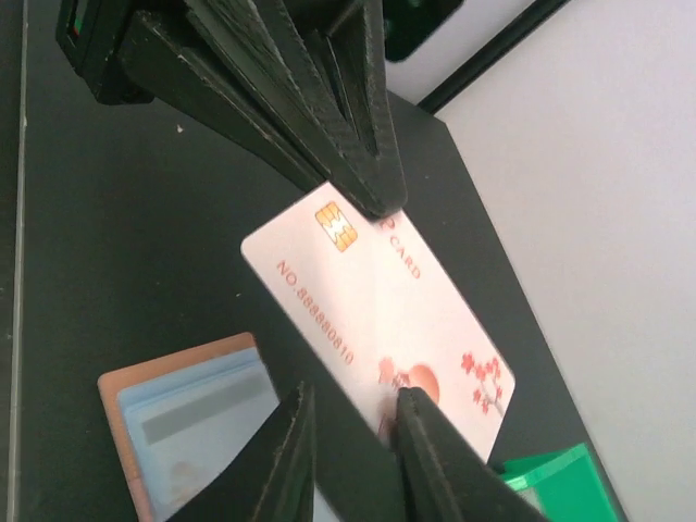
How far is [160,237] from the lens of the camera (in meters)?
0.30

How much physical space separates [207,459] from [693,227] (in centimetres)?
68.2

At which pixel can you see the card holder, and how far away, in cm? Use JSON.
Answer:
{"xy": [186, 418], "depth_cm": 24.7}

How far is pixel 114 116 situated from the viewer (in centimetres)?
32.7

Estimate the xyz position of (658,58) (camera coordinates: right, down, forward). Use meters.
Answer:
(0.474, -0.307, 0.633)

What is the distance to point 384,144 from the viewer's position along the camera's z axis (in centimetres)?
11.9

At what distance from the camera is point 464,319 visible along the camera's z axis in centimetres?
12.5

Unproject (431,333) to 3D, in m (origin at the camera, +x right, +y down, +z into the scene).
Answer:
(0.023, 0.019, 0.114)

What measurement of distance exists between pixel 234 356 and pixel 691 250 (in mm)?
639

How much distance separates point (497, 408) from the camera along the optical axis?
12.1cm

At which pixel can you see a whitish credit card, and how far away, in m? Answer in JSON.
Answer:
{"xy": [370, 306], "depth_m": 0.104}

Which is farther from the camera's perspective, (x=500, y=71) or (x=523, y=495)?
(x=500, y=71)

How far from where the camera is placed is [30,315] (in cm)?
22.8

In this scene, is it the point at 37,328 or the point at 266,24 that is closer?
the point at 266,24

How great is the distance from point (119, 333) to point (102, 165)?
12.5 centimetres

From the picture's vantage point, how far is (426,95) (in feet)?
2.91

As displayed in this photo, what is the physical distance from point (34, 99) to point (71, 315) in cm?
16.0

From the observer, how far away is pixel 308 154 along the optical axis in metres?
0.11

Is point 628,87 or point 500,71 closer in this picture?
point 628,87
